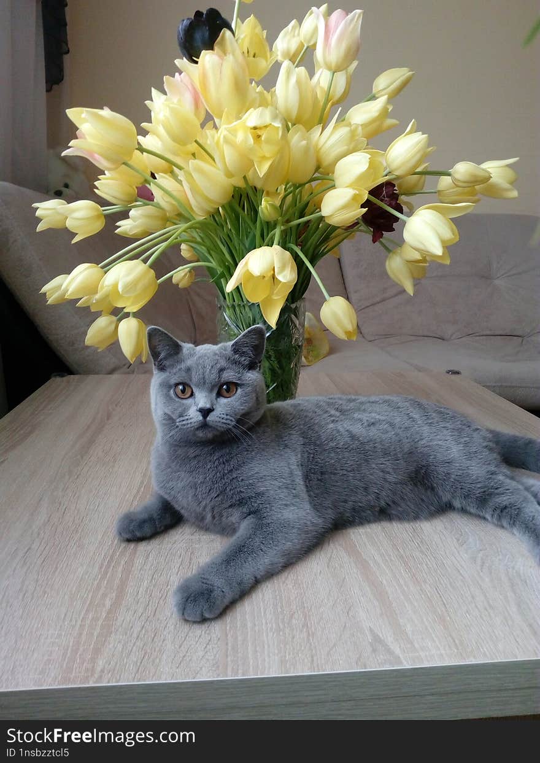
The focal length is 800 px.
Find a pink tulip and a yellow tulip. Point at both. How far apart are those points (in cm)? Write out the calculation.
Pink tulip: pixel (338, 39), depth: about 72.1 cm
Yellow tulip: pixel (225, 78), depth: about 70.4 cm
Offset in the image plane: about 11.0 cm
Depth offset = 72.1 - 70.4 = 1.7 cm
Straight-line distance = sqrt(offset in the image plane^2 + depth offset^2) = sqrt(11.0^2 + 1.7^2) = 11.1 cm
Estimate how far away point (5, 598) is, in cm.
64.0
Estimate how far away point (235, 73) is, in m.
0.70
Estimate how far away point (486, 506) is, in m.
0.77
